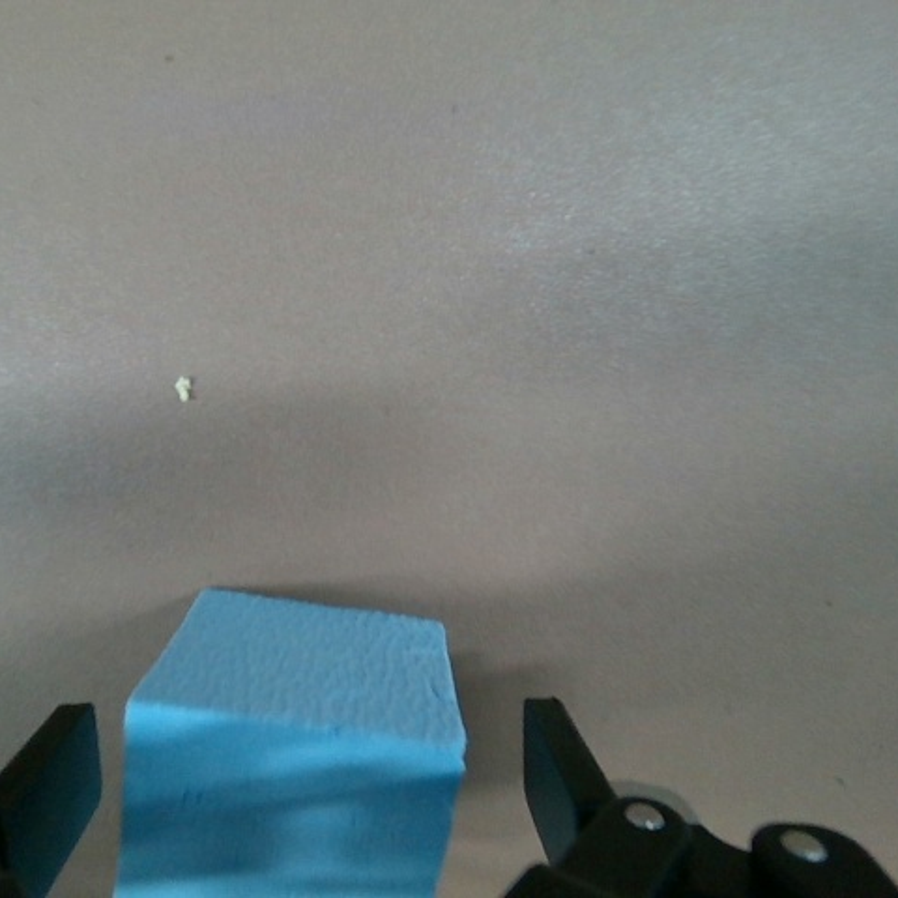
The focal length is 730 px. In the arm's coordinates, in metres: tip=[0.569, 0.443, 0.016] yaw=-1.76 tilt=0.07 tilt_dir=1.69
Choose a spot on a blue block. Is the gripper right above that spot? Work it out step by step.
Blue block: pixel (296, 749)
Going straight down, the gripper lands at: (312, 715)
Gap right in the image ≈ 0.003 m
Gap up in the image ≈ 0.016 m (as if seen from straight overhead; perspective puts the point's pixel below the landing spot)
Image right, in the arm's axes = (cos(yaw), sin(yaw)) = (cos(-1.76), sin(-1.76)) = (-0.188, -0.982)
Image up, in the arm's axes = (-sin(yaw), cos(yaw)) = (0.982, -0.188)
Move = gap right · image right + gap up · image up = 0.003 · (-0.188, -0.982) + 0.016 · (0.982, -0.188) = (0.015, -0.006) m
Target = tip + move = (0.569, 0.443) + (0.015, -0.006) = (0.584, 0.437) m
Length of the move = √(0.015² + (-0.006)²) = 0.016 m
Lined up (within 0.02 m)? 0.016 < 0.02, so yes
